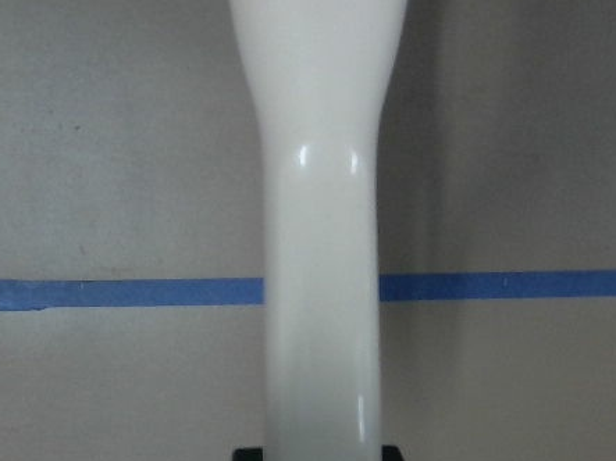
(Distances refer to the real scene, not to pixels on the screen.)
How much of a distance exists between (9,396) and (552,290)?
19.4 cm

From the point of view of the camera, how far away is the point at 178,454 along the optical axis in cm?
23.5

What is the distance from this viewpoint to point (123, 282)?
21.2 cm

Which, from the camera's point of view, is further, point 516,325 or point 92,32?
point 516,325

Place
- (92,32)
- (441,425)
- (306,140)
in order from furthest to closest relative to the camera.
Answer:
(441,425) > (92,32) > (306,140)

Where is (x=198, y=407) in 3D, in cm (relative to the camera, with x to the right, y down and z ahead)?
(-4.0, 6.4, 22.9)

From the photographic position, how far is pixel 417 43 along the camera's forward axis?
7.73 inches

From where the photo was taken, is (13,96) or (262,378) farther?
(262,378)

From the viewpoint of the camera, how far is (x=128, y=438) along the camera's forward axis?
231 mm

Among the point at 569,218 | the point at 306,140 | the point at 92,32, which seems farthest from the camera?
the point at 569,218

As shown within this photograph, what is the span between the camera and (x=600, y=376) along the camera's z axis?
0.24 metres

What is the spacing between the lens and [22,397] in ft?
0.73

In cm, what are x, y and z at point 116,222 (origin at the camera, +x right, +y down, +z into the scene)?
(-6.2, -0.3, 20.5)

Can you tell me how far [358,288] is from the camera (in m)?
0.14

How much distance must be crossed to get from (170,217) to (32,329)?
0.06 meters

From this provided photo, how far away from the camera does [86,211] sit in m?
0.20

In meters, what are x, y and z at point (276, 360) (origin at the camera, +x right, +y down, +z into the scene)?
(-0.007, 0.029, 0.142)

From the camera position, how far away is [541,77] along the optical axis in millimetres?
203

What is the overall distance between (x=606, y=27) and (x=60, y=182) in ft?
0.57

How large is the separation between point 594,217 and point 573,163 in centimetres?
2.1

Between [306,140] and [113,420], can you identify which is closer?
[306,140]

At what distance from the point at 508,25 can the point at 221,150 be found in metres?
0.09

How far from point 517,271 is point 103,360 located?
0.477ft
